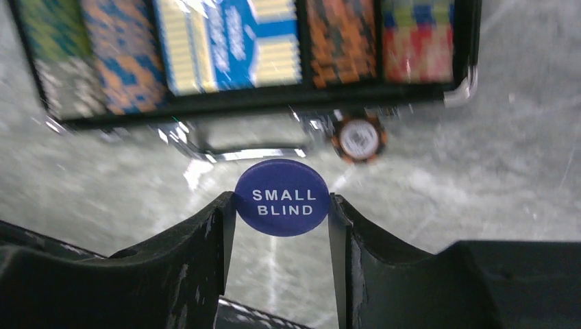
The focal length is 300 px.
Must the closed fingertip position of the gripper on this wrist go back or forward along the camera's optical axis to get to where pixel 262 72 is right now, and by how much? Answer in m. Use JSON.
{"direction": "forward", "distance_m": 0.045}

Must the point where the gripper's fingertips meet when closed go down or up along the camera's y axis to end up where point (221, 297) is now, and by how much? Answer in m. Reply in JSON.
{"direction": "down", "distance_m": 0.032}

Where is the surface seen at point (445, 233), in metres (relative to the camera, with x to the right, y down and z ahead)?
(0.122, 0.057, 0.241)

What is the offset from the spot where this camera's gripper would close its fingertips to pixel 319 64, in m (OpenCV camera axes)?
(0.020, -0.077, 0.027)

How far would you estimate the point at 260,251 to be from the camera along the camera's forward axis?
269 mm

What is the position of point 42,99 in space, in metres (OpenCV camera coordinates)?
(-0.181, -0.045, 0.211)

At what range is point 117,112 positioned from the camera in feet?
0.65

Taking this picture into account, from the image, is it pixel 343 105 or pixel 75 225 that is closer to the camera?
pixel 343 105

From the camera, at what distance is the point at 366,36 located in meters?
0.17

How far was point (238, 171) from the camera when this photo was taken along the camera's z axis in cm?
24.9

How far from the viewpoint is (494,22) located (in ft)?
0.64

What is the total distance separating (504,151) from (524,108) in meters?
0.03

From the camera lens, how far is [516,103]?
0.678 feet

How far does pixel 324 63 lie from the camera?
0.17 metres

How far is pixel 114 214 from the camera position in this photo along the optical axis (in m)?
0.28

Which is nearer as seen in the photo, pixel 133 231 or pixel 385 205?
pixel 385 205

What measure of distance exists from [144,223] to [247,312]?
0.429 feet

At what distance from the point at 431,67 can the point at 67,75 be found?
229 millimetres

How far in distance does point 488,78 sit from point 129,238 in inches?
13.01

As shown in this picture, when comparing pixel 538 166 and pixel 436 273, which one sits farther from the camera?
pixel 538 166

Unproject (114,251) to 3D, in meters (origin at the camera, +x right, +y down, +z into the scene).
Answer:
(-0.179, 0.088, 0.291)

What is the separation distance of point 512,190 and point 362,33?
6.63 inches

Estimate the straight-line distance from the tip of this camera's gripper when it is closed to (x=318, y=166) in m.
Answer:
0.09

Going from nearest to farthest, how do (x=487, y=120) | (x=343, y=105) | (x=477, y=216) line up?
(x=343, y=105) < (x=487, y=120) < (x=477, y=216)

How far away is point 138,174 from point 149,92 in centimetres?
9.6

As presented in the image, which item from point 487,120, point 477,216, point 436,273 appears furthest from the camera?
point 477,216

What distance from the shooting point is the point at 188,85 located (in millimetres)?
203
